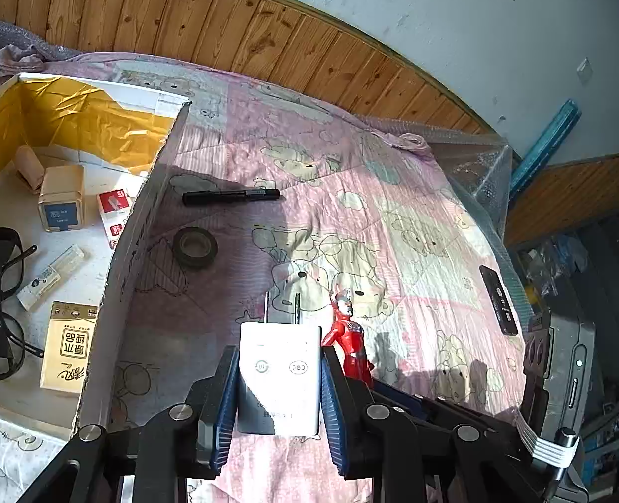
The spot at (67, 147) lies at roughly 270mm from the camera.
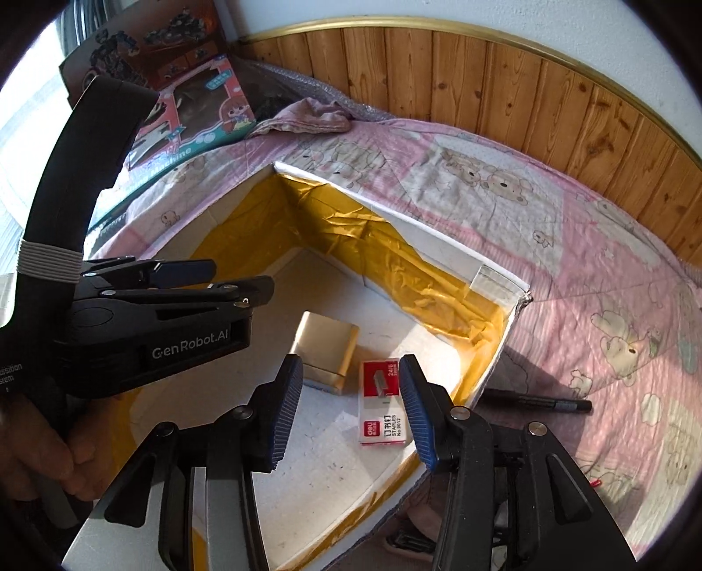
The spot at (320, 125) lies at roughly 433mm from the camera.
